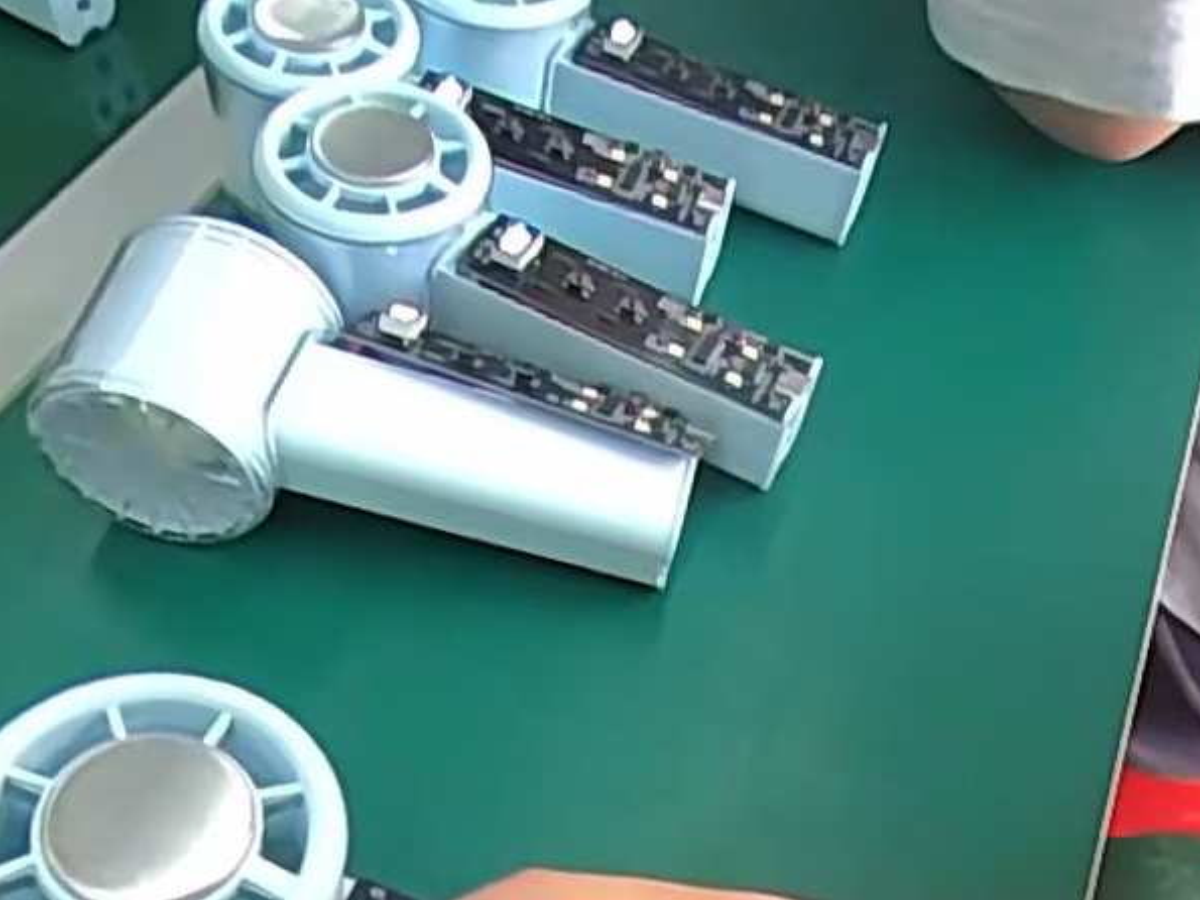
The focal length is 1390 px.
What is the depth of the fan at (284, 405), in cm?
33.5
